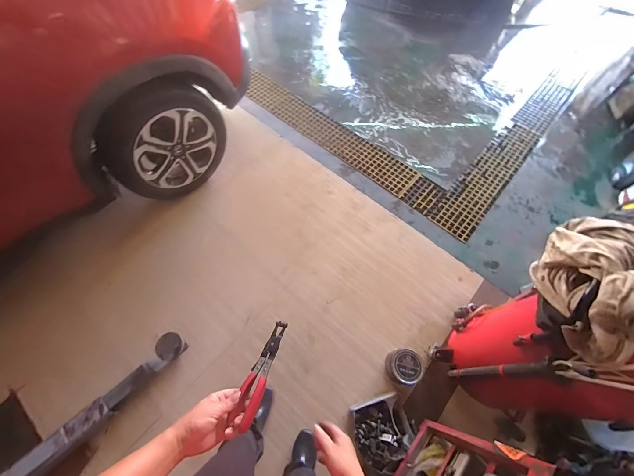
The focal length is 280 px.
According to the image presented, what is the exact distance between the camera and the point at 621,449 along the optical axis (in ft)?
3.639

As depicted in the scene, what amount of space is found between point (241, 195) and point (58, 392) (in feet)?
4.034

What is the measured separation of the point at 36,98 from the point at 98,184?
42.5 cm

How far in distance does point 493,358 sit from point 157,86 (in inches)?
71.23

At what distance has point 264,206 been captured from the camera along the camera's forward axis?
1689mm

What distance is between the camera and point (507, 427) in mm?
1134

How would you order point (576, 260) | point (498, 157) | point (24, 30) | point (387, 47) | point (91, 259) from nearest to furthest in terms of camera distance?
point (576, 260) < point (24, 30) < point (91, 259) < point (498, 157) < point (387, 47)

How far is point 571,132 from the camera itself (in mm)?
2018

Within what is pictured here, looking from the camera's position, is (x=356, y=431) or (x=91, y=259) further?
(x=91, y=259)

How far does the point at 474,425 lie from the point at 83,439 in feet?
5.159

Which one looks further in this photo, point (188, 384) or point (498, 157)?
point (498, 157)

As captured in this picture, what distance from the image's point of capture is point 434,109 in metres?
2.090

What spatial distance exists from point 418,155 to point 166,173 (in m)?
1.558

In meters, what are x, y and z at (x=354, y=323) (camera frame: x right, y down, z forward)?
(0.188, 0.426, 1.396)

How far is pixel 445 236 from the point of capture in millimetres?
1641

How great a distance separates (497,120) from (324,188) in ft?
4.508

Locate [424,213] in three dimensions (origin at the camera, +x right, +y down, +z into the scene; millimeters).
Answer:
(657, -148, 1714)

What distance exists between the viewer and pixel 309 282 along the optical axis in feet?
4.876

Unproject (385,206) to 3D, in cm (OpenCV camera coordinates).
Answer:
(43.0, -19.9, 176.0)

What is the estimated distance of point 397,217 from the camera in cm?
169.0

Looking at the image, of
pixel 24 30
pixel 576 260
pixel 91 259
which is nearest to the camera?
pixel 576 260

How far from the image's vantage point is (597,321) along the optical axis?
585 mm

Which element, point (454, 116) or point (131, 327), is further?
point (454, 116)
